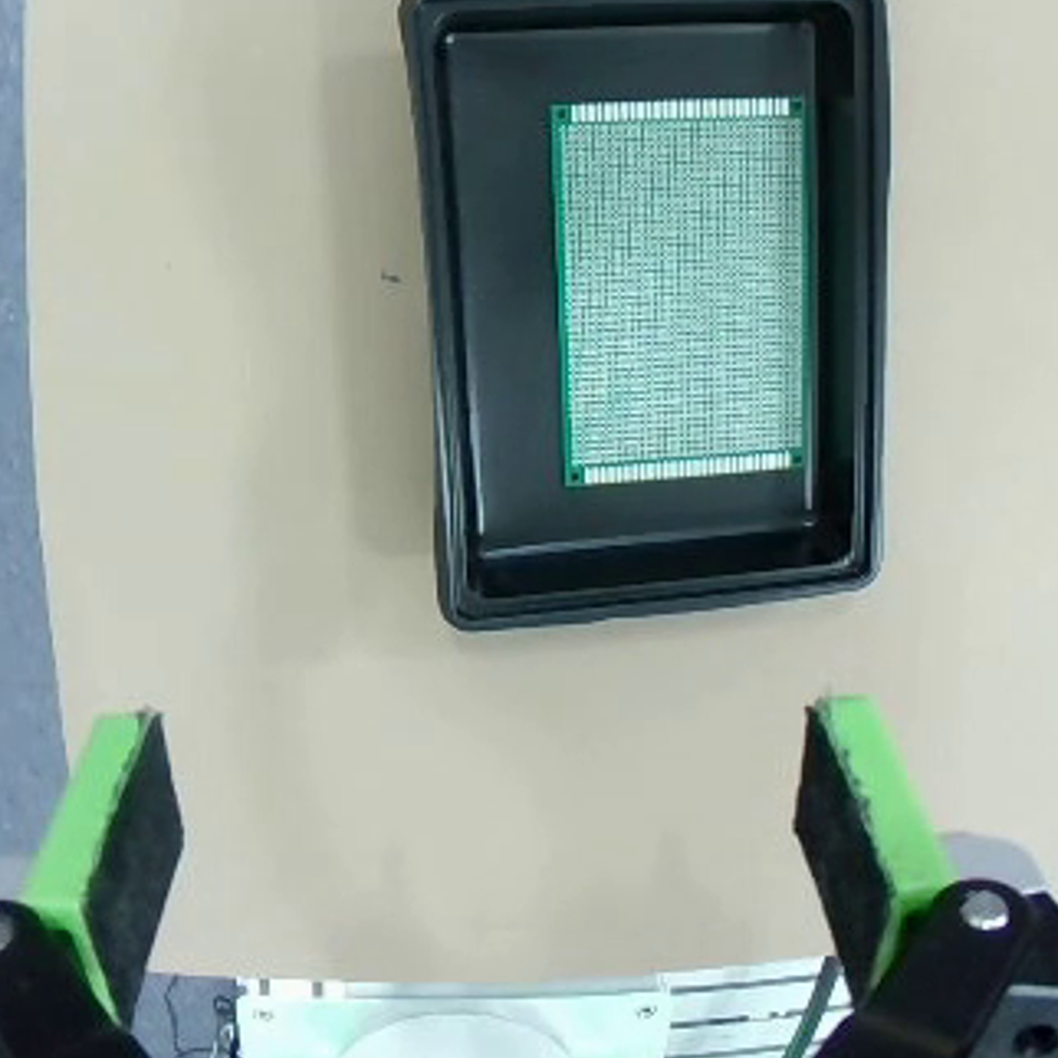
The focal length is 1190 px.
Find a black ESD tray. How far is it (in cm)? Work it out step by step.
Pixel: (533, 550)
Edges: (433, 305), (882, 276)
Apparent span = sqrt((882 - 433)^2 + (305 - 276)^2) = 450 px
True span: about 13.1 cm
Depth = focal length * true span / apparent span = 1190 * 13.1 / 450 = 34.6 cm
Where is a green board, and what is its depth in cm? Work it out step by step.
Pixel: (678, 195)
Edges: (678, 100), (688, 477)
Apparent span = sqrt((688 - 678)^2 + (477 - 100)^2) = 377 px
True span: about 11.9 cm
Depth = focal length * true span / apparent span = 1190 * 11.9 / 377 = 37.6 cm
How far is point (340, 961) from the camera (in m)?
0.413
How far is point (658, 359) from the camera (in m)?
0.365
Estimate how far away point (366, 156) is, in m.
0.345
